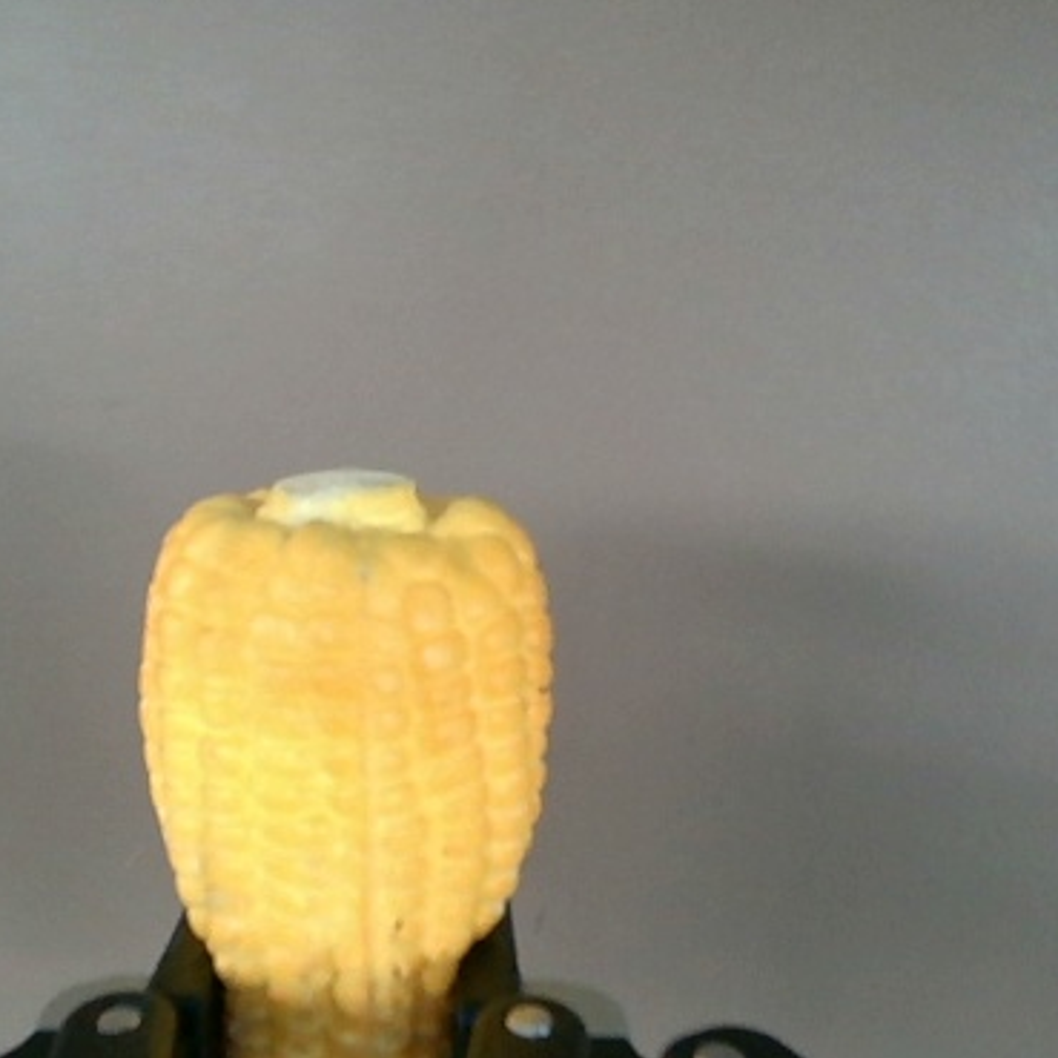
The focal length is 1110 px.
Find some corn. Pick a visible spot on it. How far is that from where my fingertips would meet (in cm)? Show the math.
Where the fingertips would meet: at (358, 939), depth ≈ 16.4 cm
Corn: at (345, 686), depth ≈ 11.8 cm
Ahead = object depth - fingertip depth = 11.8 - 16.4 = -4.6 cm
Right of the fingertips ≈ 0.2 cm
Down from the fingertips ≈ -4.4 cm
Straight-line distance = sqrt(ahead^2 + right^2 + down^2) = sqrt((-4.6)^2 + 0.2^2 + (-4.4)^2) = 6.4 cm
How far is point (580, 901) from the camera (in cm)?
35.9
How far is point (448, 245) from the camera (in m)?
0.32
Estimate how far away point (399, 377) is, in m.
0.33
